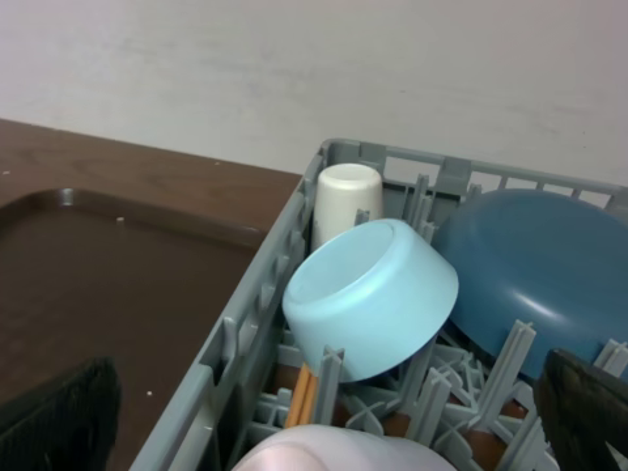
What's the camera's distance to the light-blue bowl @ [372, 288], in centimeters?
~23.3 centimeters
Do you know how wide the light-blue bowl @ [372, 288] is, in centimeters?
~10.2 centimeters
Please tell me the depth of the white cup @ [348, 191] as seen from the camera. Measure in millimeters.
~359 millimeters
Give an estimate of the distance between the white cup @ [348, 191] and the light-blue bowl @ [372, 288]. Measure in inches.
~5.6 inches
